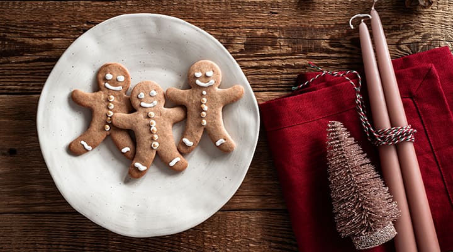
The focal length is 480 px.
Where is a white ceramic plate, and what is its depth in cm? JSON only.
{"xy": [108, 165], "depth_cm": 57.7}
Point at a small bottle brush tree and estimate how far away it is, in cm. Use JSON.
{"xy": [357, 192], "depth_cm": 52.9}
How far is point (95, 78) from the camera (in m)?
0.571
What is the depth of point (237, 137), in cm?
57.1
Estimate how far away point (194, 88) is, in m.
0.564
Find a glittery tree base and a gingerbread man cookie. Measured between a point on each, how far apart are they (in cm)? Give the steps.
Glittery tree base: pixel (375, 237), depth ≈ 52.8 cm
Gingerbread man cookie: pixel (152, 128), depth ≈ 55.4 cm
Difference in the image plane ≈ 27.4 cm
Depth difference = 55.4 - 52.8 = 2.6 cm
Total distance = √(difference in the image plane² + depth difference²) = √(27.4² + 2.6²) = 27.5 cm
